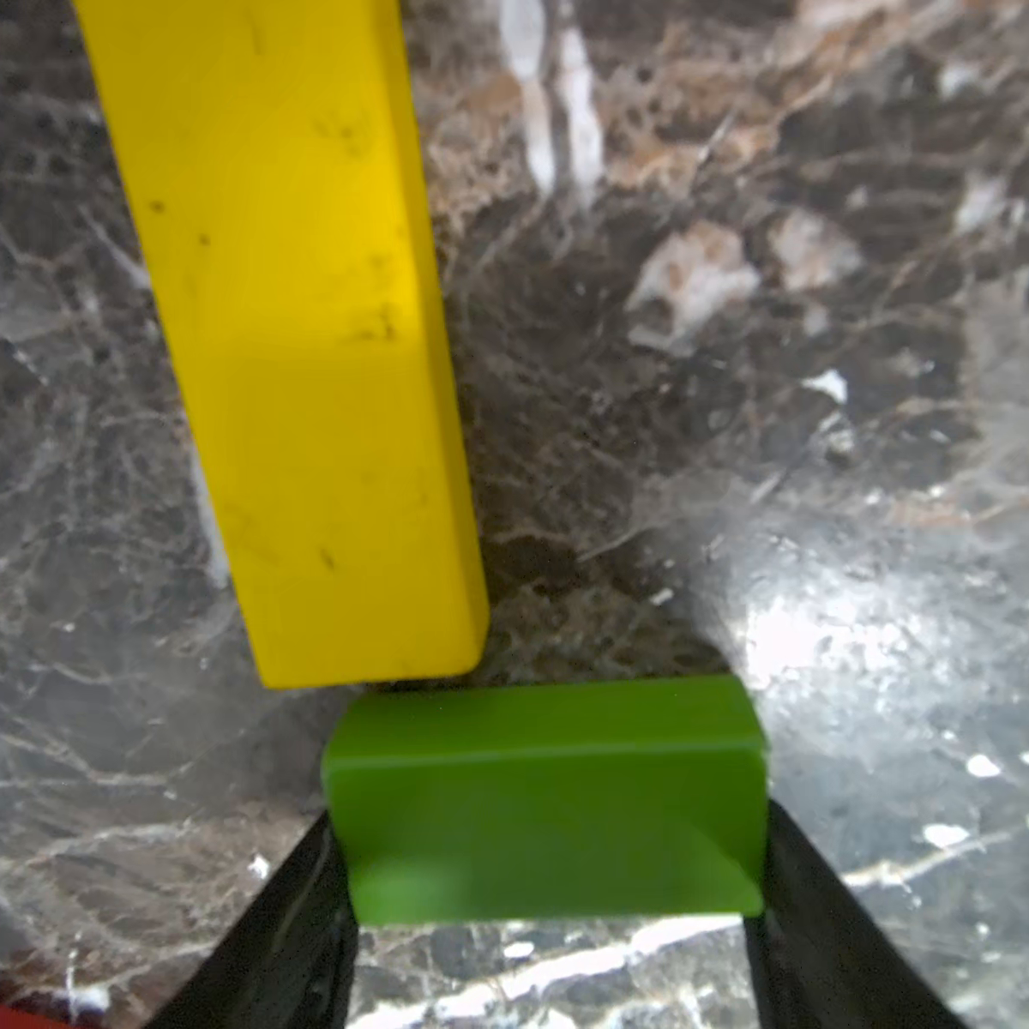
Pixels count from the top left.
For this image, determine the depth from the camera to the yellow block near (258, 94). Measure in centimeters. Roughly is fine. 6 centimeters
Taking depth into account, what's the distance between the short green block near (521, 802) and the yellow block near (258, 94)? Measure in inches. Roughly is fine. 3 inches
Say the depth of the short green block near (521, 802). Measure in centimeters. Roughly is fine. 8 centimeters
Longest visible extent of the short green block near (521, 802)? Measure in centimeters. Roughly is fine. 6 centimeters
